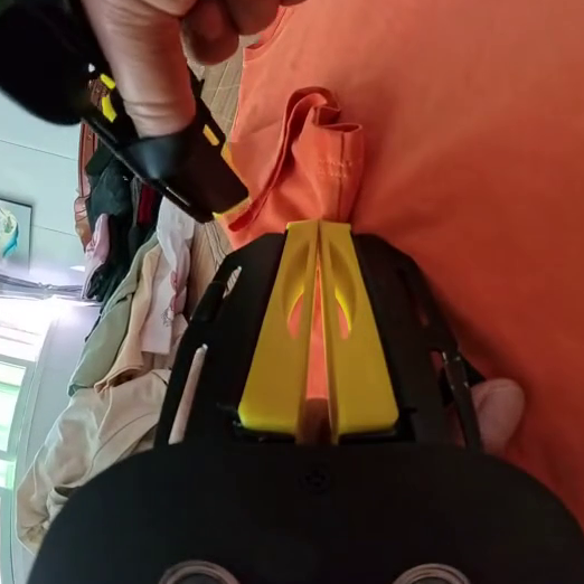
Tell me the distance between the camera and the point at column 389, row 24. Round it. Spell it out. Answer: Eighteen centimetres.
Say the depth of the point at column 523, row 44. Round it. Spell it out. Answer: Nine centimetres.
How distant is the point at column 63, row 351 from the point at column 523, row 44? Round it. Spell it out. Answer: Two hundred ninety-six centimetres.
Compare the depth of the point at column 320, row 0 and the point at column 583, row 309. Which is farther? Answer: The point at column 320, row 0.
I wonder if the point at column 74, row 196 is further away from the camera than the point at column 137, row 433. Answer: Yes.
What's the camera depth reading for the point at column 63, row 351? Round it. Spell it out. Answer: Two hundred twenty-one centimetres.
Distance of the point at column 389, row 24 relative to the point at column 74, row 196? Round it. Spell it out. Answer: Two hundred ninety-seven centimetres.
